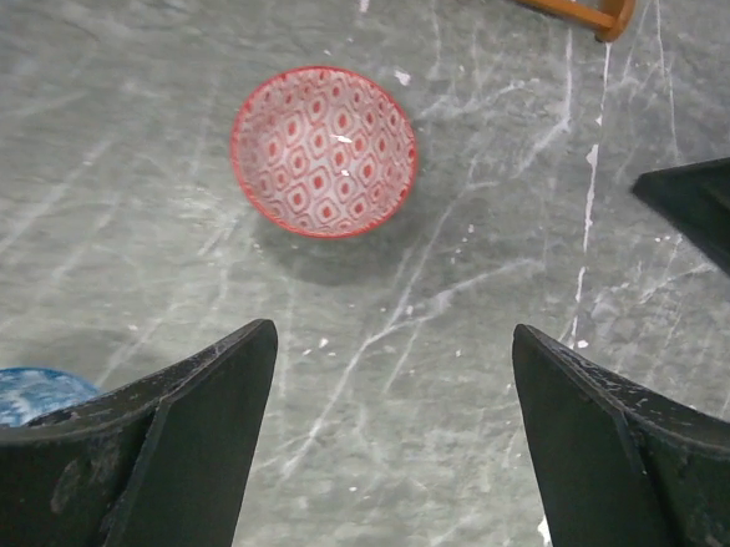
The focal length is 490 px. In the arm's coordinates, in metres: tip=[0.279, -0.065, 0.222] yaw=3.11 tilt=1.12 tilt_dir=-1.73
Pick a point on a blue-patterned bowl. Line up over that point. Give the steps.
Blue-patterned bowl: at (31, 391)
Spot straight below the gripper: (330, 368)
Error right in the image ~ -0.173 m
Error up in the image ~ -0.018 m
Image right, in the arm's axes = (cos(yaw), sin(yaw)) = (cos(3.11), sin(3.11)) = (-1.000, 0.032)
Image up, in the arm's axes = (-sin(yaw), cos(yaw)) = (-0.032, -1.000)
Move = error right * image right + error up * image up = -0.173 * (-1.000, 0.032) + (-0.018) * (-0.032, -1.000) = (0.174, 0.012) m
Goal = tip + move = (0.279, -0.065) + (0.174, 0.012) = (0.453, -0.053) m
Distance to move = sqrt(0.174**2 + 0.012**2) = 0.174 m
Lined up to begin with (within 0.02 m)? 0.174 >= 0.02, so no
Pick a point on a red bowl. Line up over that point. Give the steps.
Red bowl: at (322, 142)
Spot straight below the gripper: (330, 368)
Error right in the image ~ -0.014 m
Error up in the image ~ 0.161 m
Image right, in the arm's axes = (cos(yaw), sin(yaw)) = (cos(3.11), sin(3.11)) = (-1.000, 0.032)
Image up, in the arm's axes = (-sin(yaw), cos(yaw)) = (-0.032, -1.000)
Move = error right * image right + error up * image up = -0.014 * (-1.000, 0.032) + 0.161 * (-0.032, -1.000) = (0.009, -0.161) m
Goal = tip + move = (0.279, -0.065) + (0.009, -0.161) = (0.288, -0.226) m
Distance to move = sqrt(0.009**2 + (-0.161)**2) = 0.161 m
Lined up to begin with (within 0.02 m)? 0.161 >= 0.02, so no
